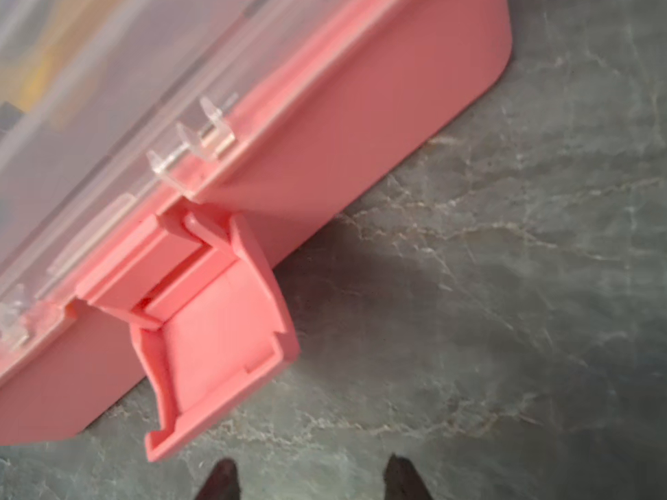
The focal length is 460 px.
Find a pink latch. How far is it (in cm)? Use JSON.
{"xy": [188, 281], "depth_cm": 13.2}
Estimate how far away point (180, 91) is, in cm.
9.9
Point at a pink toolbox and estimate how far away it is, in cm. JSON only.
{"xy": [183, 21], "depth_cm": 8.9}
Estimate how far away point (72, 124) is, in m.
0.096
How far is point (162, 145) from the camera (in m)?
0.104
